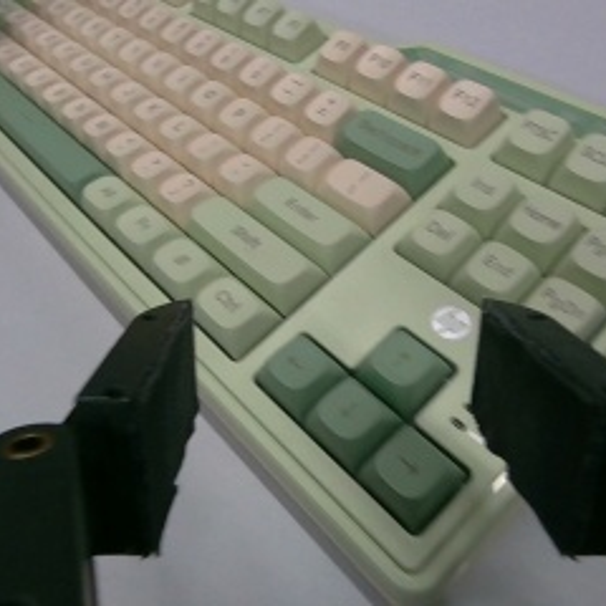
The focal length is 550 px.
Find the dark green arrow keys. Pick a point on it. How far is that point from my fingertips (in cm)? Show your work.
Where the fingertips would meet: at (330, 334), depth ≈ 11.2 cm
Dark green arrow keys: at (359, 405), depth ≈ 13.2 cm
Forward = object depth − fingertip depth = 13.2 − 11.2 = 2.0 cm
Right of the fingertips ≈ 0.9 cm
Down from the fingertips ≈ 1.8 cm
Total distance = √(forward² + right² + down²) = √(2.0² + 0.9² + 1.8²) = 2.8 cm
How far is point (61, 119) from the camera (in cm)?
22.9
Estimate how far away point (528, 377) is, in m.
0.08
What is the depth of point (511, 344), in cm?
8.6
